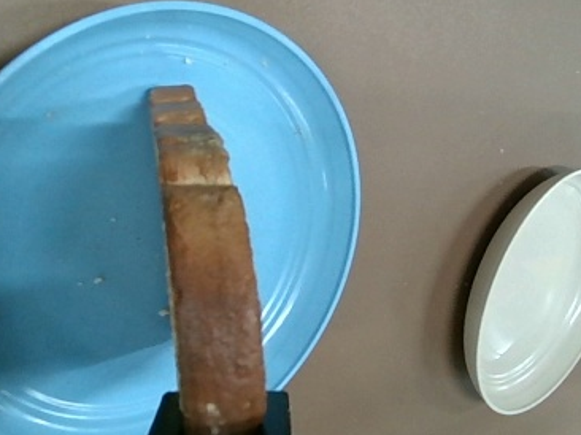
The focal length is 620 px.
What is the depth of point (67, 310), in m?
0.242
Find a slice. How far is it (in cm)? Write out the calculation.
Location: (210, 267)
Edges: (172, 321), (260, 313)
Apparent span = √((260 − 172)² + (321 − 313)²) = 88 px
True span ≈ 1.9 cm
Distance = focal length × true span ÷ apparent span = 620 × 1.9 ÷ 88 = 13.4 cm
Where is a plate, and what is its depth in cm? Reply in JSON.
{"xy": [35, 250], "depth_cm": 22.8}
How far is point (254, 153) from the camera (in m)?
0.278
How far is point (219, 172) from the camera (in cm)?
15.0
